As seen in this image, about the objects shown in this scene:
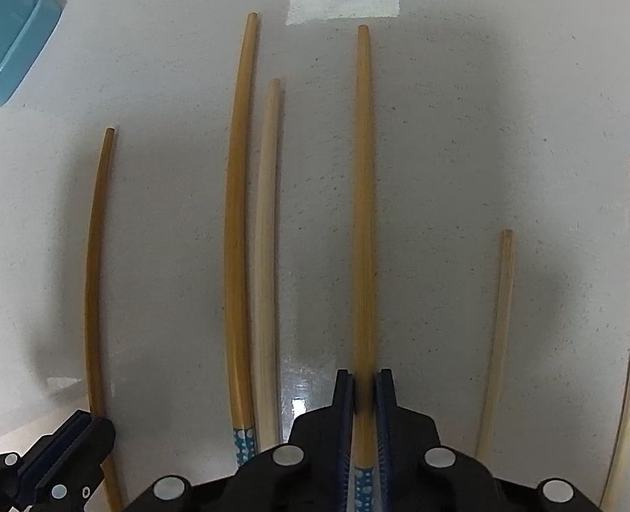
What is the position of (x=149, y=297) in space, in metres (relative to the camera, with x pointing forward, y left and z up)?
(0.143, 0.067, -0.015)

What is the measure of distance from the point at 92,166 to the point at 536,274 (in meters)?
0.19

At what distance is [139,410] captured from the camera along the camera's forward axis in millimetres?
145

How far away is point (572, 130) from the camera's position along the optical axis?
112 mm

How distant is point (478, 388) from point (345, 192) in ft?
0.27

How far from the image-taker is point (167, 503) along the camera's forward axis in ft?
0.19

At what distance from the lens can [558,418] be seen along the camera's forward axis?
111 mm

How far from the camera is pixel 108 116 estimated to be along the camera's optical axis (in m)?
0.15

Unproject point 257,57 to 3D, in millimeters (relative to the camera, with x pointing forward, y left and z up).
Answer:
(135, 25, 79)

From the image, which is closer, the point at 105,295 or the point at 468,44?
the point at 468,44

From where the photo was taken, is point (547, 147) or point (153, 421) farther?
point (153, 421)

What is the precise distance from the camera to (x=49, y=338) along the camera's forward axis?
0.515ft

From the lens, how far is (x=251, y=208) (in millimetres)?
135

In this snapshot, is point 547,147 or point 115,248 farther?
point 115,248

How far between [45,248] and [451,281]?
18.7 cm

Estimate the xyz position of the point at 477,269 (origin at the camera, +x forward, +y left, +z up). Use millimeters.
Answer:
(119, -54, -4)

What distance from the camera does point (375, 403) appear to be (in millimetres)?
113

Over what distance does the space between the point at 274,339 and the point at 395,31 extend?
0.405 feet

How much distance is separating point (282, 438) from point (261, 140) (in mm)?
110

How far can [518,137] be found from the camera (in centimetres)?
11.6

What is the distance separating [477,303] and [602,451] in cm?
8.8
